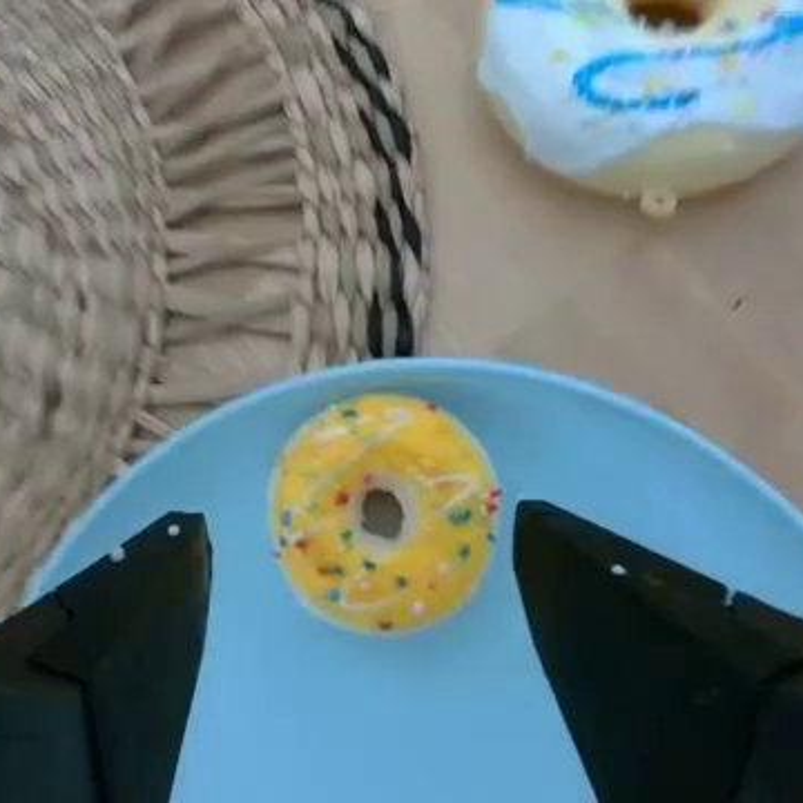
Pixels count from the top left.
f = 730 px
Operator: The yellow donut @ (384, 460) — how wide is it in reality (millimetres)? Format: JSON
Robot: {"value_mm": 43}
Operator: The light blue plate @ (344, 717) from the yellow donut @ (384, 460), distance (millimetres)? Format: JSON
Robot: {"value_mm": 55}
